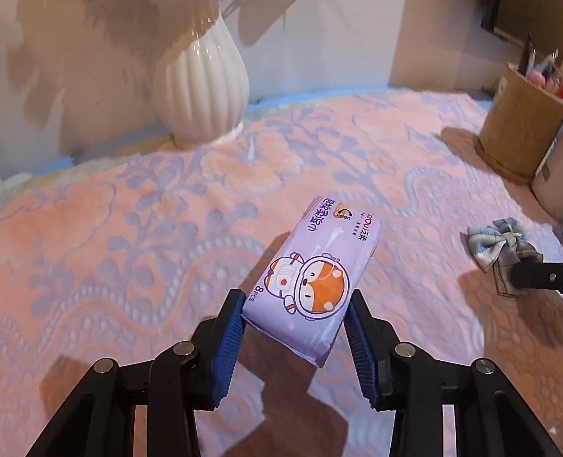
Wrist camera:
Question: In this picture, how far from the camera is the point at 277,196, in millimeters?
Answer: Depth: 210 millimeters.

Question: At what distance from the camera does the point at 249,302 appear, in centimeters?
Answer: Roughly 10.9 centimeters.

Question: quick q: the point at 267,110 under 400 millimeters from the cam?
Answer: yes

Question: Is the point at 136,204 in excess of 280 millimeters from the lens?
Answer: no

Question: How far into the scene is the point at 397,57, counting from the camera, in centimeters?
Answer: The point at 397,57 sits about 36.0 centimeters away.

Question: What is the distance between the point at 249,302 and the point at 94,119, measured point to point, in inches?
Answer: Looks like 12.4 inches.

